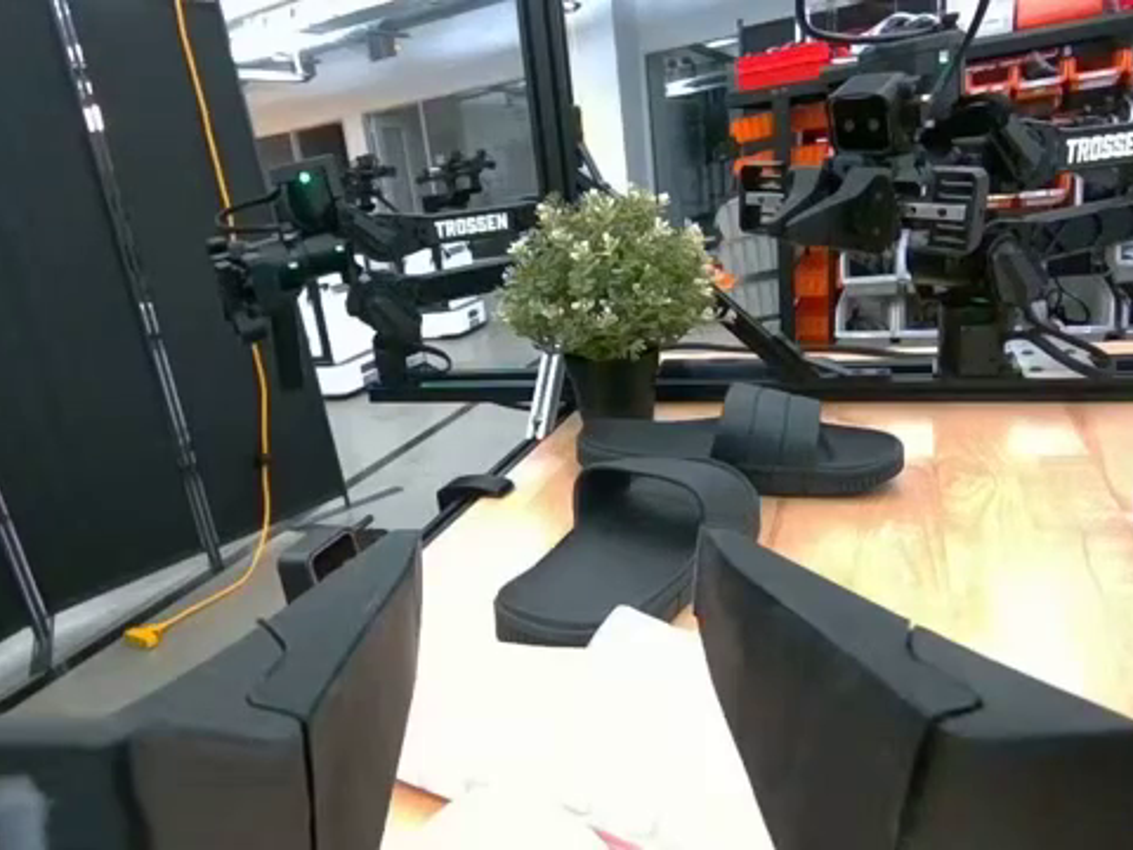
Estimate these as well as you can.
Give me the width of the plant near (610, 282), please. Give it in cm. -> 16.8 cm
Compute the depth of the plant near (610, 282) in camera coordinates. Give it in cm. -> 59.4 cm
